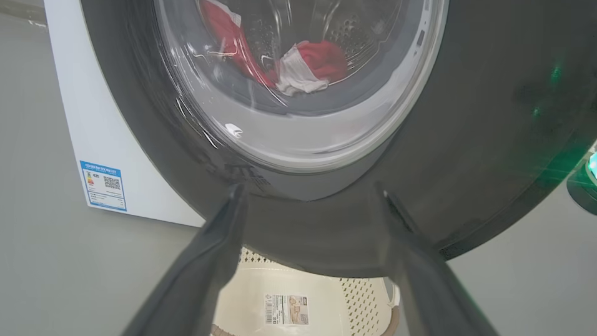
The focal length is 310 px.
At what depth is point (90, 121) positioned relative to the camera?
45.6 cm

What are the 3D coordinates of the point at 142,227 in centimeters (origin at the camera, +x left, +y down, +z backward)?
(30.2, 11.5, -60.4)

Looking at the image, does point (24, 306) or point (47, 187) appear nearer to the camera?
point (24, 306)

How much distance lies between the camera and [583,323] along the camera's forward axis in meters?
0.664

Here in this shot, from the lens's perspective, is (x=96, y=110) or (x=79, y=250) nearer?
(x=96, y=110)

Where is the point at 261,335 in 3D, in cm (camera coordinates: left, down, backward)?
(5.7, 26.3, -50.1)

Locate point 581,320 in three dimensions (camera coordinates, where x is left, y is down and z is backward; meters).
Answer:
(-0.643, 0.348, -0.670)

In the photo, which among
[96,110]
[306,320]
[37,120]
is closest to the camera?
[96,110]

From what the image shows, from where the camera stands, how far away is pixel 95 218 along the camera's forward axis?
0.595 m

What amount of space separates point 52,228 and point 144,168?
22.2 cm

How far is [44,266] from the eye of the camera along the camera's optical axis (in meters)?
0.509

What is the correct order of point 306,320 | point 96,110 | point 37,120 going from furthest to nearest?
1. point 37,120
2. point 306,320
3. point 96,110

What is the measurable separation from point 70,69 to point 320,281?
524 mm

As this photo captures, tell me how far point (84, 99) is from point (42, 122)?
44.9 centimetres

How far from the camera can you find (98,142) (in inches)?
19.03

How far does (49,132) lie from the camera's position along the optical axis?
28.44 inches

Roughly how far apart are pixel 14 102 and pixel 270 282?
31.86 inches

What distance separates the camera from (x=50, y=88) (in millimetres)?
840

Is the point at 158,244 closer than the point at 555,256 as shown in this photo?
Yes

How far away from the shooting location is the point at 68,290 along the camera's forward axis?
49.2cm

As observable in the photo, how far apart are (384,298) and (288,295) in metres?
0.174

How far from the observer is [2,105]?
753mm

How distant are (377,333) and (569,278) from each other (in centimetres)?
65.6
